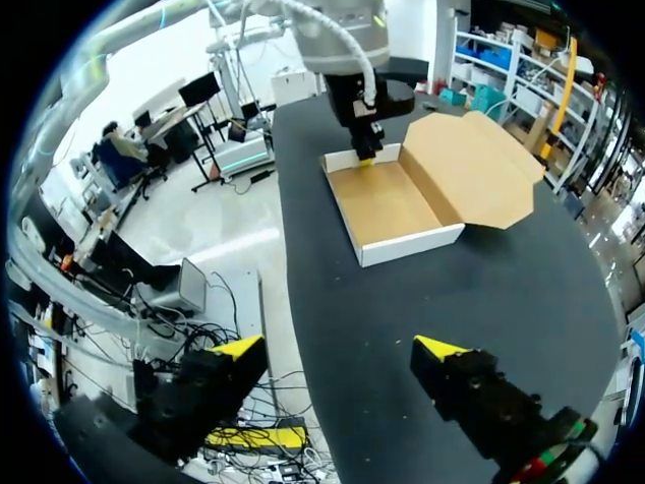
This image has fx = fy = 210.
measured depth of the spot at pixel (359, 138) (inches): 11.5
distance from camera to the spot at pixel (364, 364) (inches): 7.5
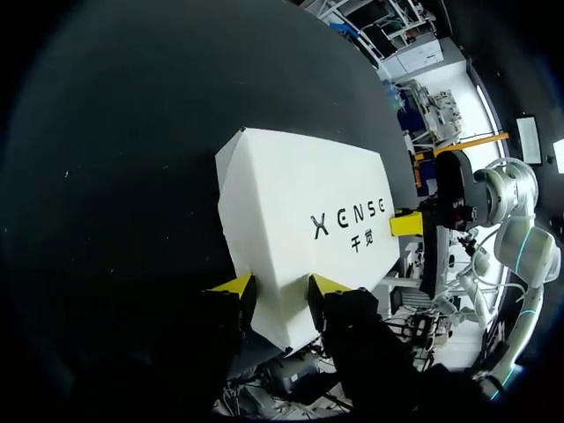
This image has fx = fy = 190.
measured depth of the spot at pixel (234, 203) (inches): 4.2
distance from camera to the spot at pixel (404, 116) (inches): 126.2
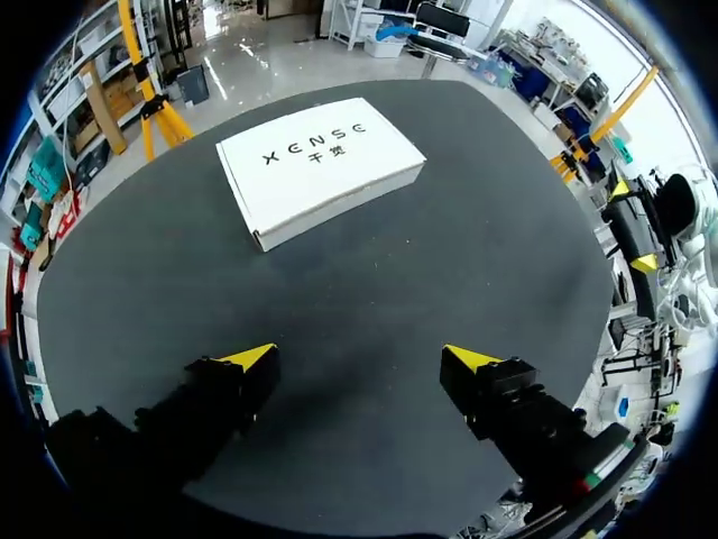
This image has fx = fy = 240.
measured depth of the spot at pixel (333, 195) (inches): 8.0
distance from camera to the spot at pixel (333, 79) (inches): 61.9
